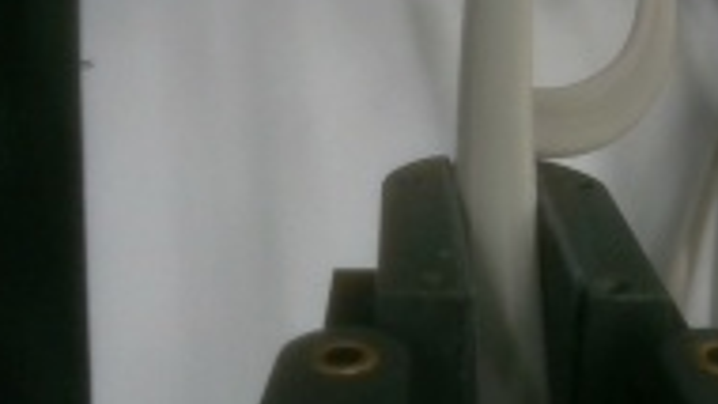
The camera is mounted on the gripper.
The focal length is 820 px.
**Question:** Along the optical axis, what's the offset from pixel (406, 220) to pixel (168, 220) in inches? Round it.
**Answer:** Approximately 5 inches

**Question:** What is the distance between the camera and pixel (345, 209) in inches? Round it.
**Answer:** Approximately 9 inches

**Question:** in the picture how much farther away pixel (126, 5) is than pixel (357, 360)
Answer in inches. Round it.
**Answer:** Approximately 7 inches

**Question:** Report the point-to-point distance between pixel (357, 360) and pixel (345, 209). Answer in inches. Round it.
**Answer:** Approximately 6 inches

